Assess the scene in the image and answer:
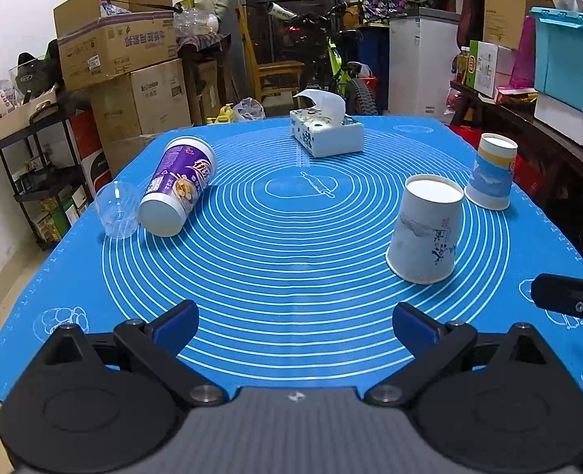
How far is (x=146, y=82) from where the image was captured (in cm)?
94.3

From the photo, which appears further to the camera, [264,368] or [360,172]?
[360,172]

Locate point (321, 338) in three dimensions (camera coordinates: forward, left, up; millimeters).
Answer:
(216, -22, -74)

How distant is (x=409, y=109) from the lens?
1539mm

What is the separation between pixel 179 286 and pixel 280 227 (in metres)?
0.124

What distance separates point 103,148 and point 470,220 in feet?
4.153

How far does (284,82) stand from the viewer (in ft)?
7.158

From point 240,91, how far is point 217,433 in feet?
7.561

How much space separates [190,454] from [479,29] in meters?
1.509

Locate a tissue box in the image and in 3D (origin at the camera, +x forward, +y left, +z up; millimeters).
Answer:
(328, 133), at (449, -56, 159)

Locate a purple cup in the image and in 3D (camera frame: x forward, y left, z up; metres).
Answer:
(178,186), at (0.318, 0.124, 0.055)

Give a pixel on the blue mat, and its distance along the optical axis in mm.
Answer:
(297, 274), 272 mm

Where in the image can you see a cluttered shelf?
[543, 86]

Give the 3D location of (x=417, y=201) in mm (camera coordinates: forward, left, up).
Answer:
(220, -97, 27)

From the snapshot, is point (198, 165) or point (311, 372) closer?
point (311, 372)

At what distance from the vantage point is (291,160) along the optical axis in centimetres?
47.4

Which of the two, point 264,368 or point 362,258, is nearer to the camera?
point 264,368

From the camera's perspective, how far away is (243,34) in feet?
5.702

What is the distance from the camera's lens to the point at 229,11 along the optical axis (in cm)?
163.7

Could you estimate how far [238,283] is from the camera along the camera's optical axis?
10.51 inches

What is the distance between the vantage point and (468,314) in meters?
0.214

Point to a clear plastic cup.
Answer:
(117, 209)
